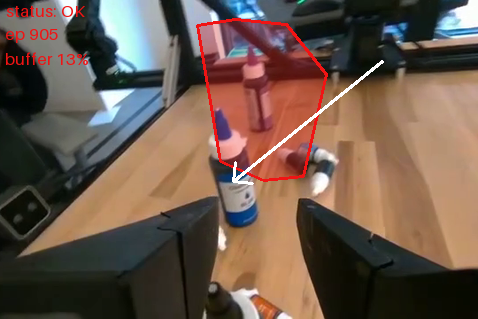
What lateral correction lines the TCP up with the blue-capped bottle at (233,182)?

0.012 m left

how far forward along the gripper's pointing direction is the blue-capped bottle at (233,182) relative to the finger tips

0.129 m

